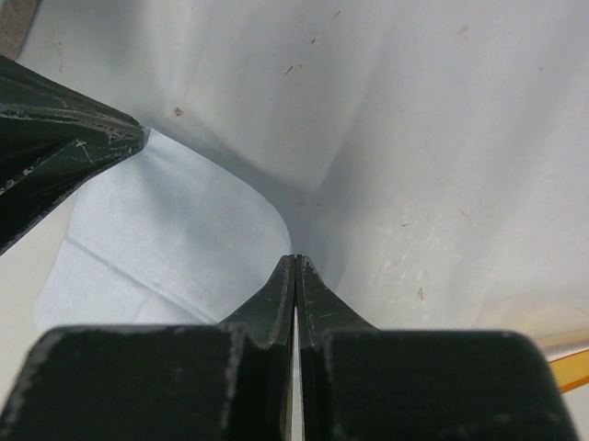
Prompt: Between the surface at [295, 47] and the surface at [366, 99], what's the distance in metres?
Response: 0.040

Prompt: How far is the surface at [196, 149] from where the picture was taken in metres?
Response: 0.173

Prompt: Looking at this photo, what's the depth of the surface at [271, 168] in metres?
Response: 0.170

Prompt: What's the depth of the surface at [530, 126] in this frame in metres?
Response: 0.153

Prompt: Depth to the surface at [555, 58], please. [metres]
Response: 0.148

